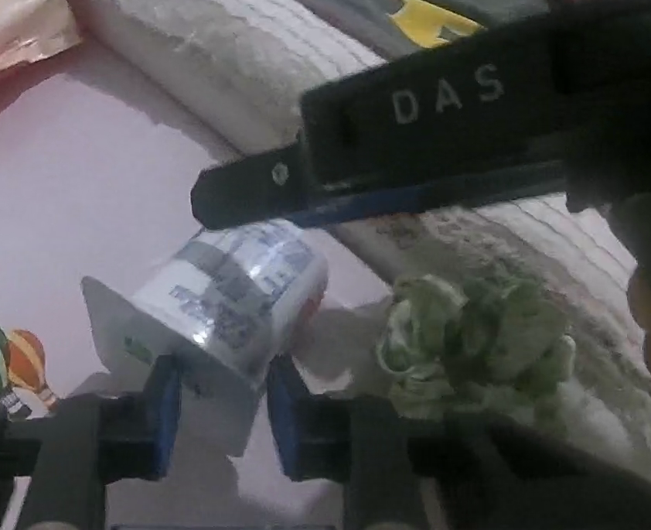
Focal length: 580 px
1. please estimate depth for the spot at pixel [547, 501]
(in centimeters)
7cm
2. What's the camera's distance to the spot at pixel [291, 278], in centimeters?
16cm
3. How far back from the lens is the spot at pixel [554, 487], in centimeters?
7cm
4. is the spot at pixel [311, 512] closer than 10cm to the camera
nope
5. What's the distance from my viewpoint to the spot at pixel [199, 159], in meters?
0.27m
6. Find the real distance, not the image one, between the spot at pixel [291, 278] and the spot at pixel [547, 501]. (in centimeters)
10cm
